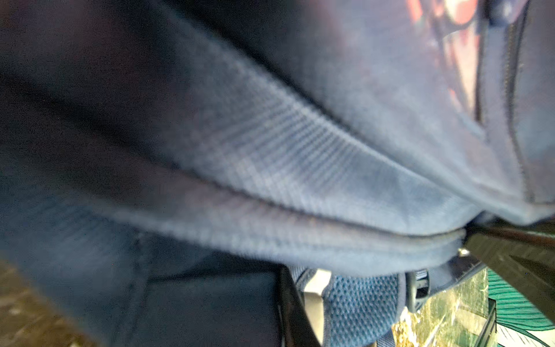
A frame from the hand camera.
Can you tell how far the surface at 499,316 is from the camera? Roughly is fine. 0.49 meters
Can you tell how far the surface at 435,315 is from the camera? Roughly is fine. 0.25 meters
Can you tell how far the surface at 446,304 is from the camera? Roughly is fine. 0.28 meters
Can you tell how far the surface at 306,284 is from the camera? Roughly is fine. 0.09 meters
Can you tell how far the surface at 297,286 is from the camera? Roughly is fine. 0.09 meters
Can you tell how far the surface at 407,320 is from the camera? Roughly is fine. 0.20 meters
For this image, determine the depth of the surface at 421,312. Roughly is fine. 0.23 meters
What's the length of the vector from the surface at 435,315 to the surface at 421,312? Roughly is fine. 0.05 meters
